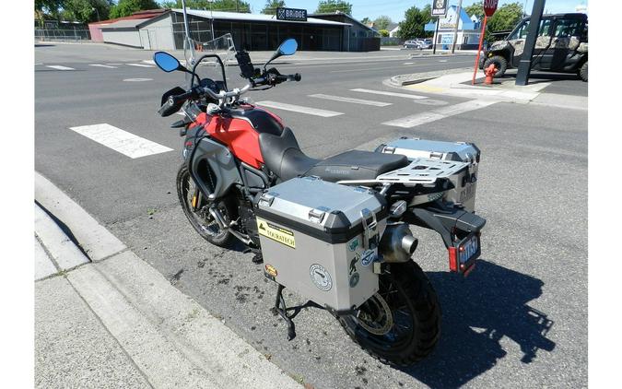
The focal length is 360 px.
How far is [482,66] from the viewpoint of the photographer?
1680 centimetres

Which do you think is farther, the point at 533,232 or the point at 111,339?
the point at 533,232

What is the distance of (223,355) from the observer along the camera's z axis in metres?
2.28

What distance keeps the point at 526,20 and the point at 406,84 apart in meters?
4.90

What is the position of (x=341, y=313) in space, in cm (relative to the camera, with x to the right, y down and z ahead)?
(15, 58, 177)

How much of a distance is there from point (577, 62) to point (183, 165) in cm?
1538

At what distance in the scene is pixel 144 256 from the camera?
130 inches

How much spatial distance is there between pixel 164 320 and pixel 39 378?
730 mm

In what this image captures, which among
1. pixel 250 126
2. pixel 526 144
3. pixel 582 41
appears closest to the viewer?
pixel 250 126

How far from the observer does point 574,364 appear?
2164 millimetres

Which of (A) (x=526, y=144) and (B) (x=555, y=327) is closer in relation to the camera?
(B) (x=555, y=327)

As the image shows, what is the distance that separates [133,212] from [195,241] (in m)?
1.04

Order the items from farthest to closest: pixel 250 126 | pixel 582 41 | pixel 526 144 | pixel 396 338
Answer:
pixel 582 41, pixel 526 144, pixel 250 126, pixel 396 338

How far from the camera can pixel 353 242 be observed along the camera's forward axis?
1632 mm

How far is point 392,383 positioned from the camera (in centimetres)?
208

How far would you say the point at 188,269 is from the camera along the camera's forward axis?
10.3 ft

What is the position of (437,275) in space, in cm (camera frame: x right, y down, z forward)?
(104, 66, 299)

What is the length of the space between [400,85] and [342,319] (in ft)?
44.6

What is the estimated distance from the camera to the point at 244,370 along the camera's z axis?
2.17 metres

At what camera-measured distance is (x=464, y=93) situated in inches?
478

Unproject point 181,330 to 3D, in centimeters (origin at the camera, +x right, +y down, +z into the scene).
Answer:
(-88, 92, 247)

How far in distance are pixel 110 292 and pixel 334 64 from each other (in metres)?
25.6

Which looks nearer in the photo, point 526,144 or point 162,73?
point 526,144
